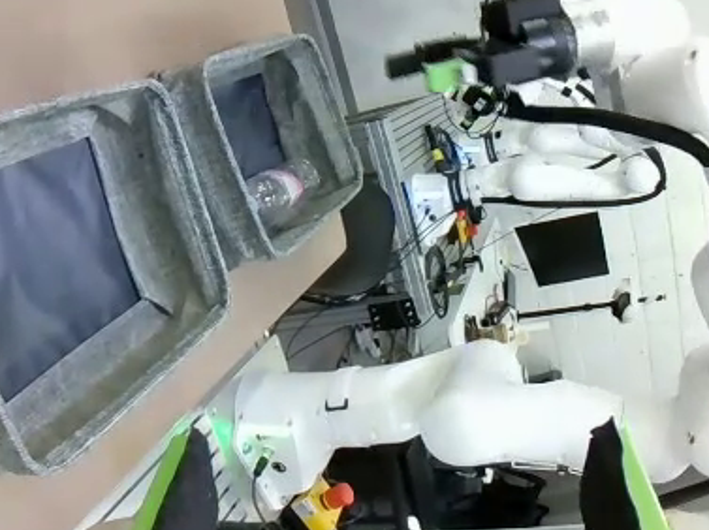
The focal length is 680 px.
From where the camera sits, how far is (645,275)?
129.04 inches

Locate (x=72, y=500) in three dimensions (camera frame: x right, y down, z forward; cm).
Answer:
(-22.6, 18.8, 49.2)

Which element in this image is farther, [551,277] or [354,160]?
[551,277]

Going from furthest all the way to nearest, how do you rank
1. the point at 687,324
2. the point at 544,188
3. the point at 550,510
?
the point at 550,510 → the point at 687,324 → the point at 544,188

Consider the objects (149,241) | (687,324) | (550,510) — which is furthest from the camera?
(550,510)

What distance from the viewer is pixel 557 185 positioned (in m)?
1.871

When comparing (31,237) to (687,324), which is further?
(687,324)

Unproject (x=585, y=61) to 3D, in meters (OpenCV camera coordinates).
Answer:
(0.234, -0.207, 0.644)

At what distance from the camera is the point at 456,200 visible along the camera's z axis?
6.782 ft

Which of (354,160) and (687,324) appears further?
(687,324)

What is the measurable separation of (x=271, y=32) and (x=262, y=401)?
20.87 inches

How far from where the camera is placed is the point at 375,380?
36.36 inches

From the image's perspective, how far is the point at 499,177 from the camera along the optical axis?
76.26 inches

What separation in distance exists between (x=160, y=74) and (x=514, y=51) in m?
0.357

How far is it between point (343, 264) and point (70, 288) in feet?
3.668

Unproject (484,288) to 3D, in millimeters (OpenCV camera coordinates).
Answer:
(468, 85, 2430)

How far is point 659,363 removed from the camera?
347.3cm

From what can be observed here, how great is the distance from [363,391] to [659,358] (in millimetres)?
3059

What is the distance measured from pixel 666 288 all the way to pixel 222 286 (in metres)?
3.163

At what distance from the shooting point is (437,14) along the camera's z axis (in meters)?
3.369

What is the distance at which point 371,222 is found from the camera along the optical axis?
174.5cm

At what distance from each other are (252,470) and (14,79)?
25.37 inches

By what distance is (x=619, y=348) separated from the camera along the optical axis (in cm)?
353.2
